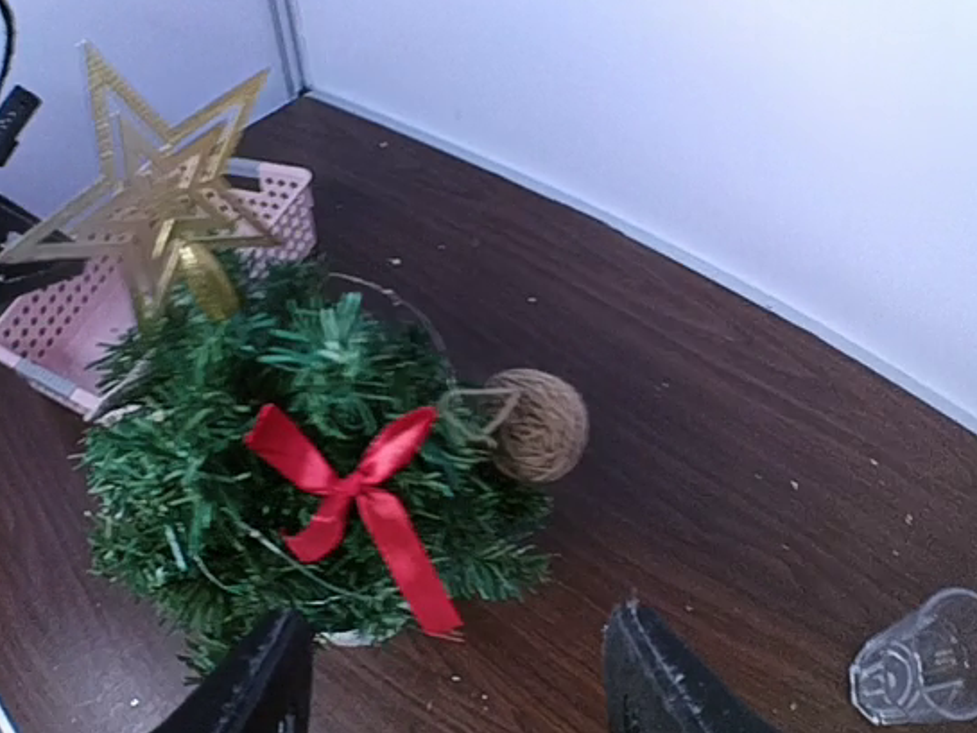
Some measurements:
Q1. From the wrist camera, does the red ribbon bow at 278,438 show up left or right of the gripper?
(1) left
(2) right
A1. 1

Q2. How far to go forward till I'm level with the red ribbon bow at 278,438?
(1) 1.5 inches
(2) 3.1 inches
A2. 2

